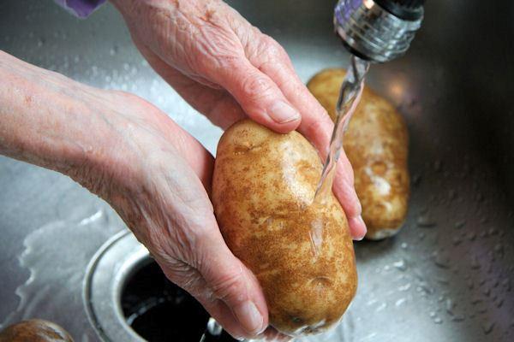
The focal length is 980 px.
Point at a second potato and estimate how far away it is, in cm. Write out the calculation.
Position in the image: (373, 154)
Edges: (340, 68), (398, 229)
Span in pixels = sqrt((398 - 340)^2 + (229 - 68)^2) = 171 px
True span ≈ 12.6 cm
Distance from the camera = focal length * true span / span in pixels = 980 * 12.6 / 171 = 72.2 cm
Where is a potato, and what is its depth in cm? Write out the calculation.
Position in the image: (284, 226)
Edges: (240, 121), (327, 327)
Span in pixels = sqrt((327 - 240)^2 + (327 - 121)^2) = 224 px
True span ≈ 12.2 cm
Distance from the camera = focal length * true span / span in pixels = 980 * 12.2 / 224 = 53.4 cm
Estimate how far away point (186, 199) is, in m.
0.514
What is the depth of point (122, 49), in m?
0.804
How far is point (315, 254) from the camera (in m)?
0.528
